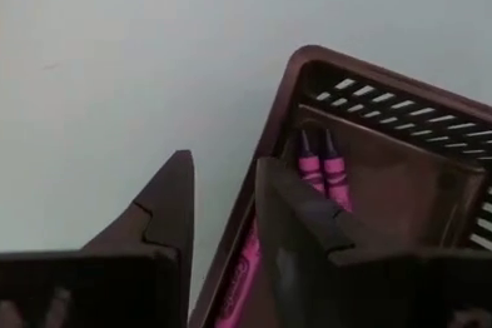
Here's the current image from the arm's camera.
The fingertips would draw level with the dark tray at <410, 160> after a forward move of 5.8 centimeters.
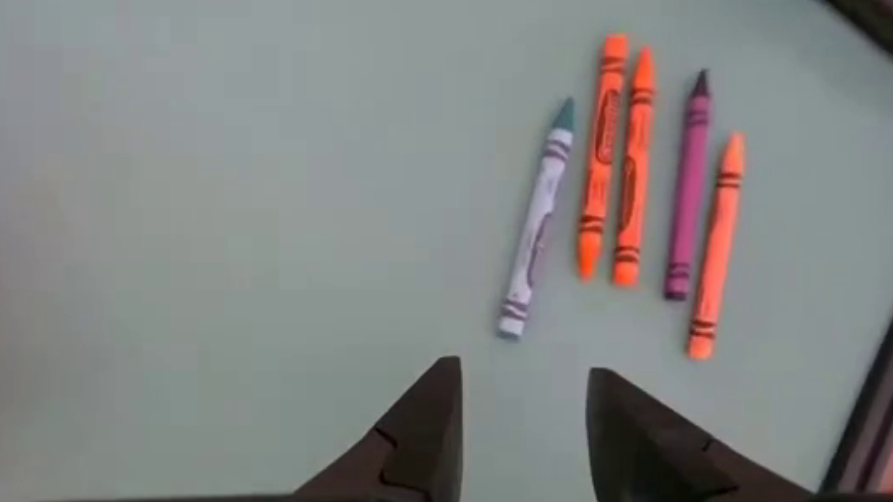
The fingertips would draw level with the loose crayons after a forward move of 11.7 centimeters.
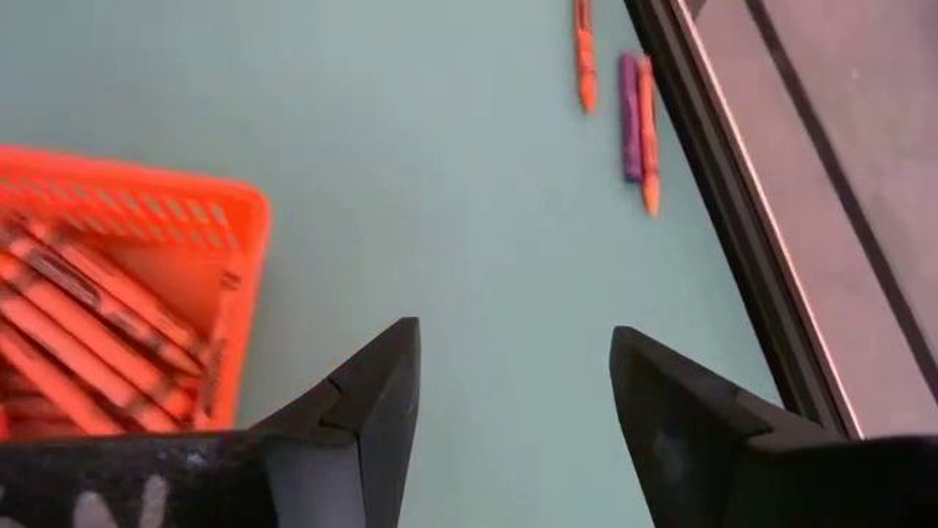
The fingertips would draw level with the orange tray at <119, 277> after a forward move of 6.6 centimeters.
